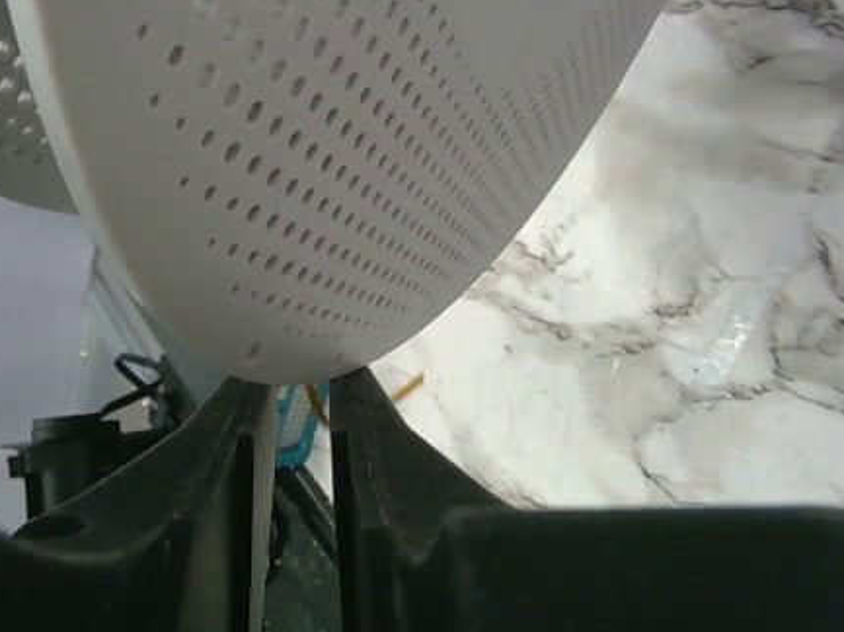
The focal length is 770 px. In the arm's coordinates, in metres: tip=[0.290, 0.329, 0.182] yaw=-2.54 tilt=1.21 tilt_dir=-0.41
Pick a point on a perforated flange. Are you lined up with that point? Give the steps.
Perforated flange: pixel (322, 39)
Spot straight below the gripper: (734, 349)
Gap right in the picture ≈ 0.054 m, after correcting for the viewing angle (in raw pixels, the point is left of the landing spot)
Gap up in the picture ≈ 0.044 m
Picture right, in the arm's axes = (cos(yaw), sin(yaw)) = (cos(-2.54), sin(-2.54)) = (-0.824, -0.566)
Picture up, in the arm's axes = (-sin(yaw), cos(yaw)) = (0.566, -0.824)
Move = gap right · picture right + gap up · picture up = 0.054 · (-0.824, -0.566) + 0.044 · (0.566, -0.824) = (-0.020, -0.067) m
Goal = tip + move = (0.290, 0.329) + (-0.020, -0.067) = (0.270, 0.262) m
Length of the move = √((-0.020)² + (-0.067)²) = 0.070 m
Lined up (within 0.02 m)? 0.070 ≥ 0.02, so no
